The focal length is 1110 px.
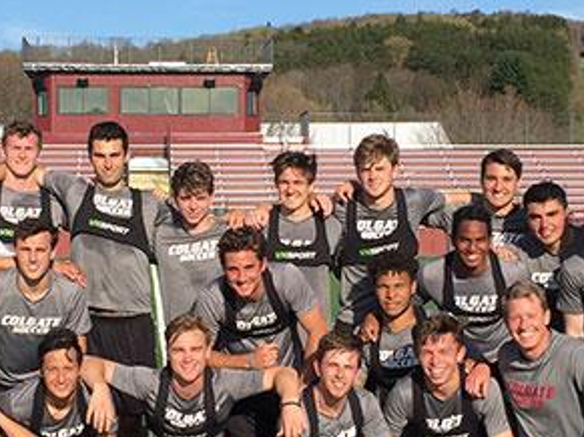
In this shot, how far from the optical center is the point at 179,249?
20.5 feet

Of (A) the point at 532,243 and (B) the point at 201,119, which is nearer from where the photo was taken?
(A) the point at 532,243

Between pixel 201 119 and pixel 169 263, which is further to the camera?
pixel 201 119

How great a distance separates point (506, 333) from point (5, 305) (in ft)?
8.68

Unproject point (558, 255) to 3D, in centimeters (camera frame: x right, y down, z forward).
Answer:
(145, 21, 608)

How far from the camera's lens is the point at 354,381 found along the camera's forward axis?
536cm

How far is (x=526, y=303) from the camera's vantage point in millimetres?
5174

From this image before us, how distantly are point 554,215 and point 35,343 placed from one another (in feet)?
9.24

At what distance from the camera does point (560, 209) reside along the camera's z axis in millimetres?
5961

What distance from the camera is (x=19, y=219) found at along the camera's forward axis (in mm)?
6552

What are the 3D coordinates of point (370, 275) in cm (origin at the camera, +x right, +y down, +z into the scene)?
(44, 32, 621)

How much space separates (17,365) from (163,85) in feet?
123

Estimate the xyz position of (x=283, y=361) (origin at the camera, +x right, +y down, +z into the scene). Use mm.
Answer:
(-45, 786, 6017)

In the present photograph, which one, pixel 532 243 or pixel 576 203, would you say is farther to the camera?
pixel 576 203

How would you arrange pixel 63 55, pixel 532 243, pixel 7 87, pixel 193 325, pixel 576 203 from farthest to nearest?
1. pixel 7 87
2. pixel 63 55
3. pixel 576 203
4. pixel 532 243
5. pixel 193 325

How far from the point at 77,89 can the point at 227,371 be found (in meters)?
38.3

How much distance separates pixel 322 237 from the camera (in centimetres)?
622

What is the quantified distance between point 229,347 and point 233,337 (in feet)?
0.21

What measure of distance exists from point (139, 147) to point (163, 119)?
5.20 ft

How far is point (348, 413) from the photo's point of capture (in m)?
5.39

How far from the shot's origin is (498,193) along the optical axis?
245 inches

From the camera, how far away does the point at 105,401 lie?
5.24 meters

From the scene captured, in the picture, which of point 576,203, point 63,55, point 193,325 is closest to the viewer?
point 193,325
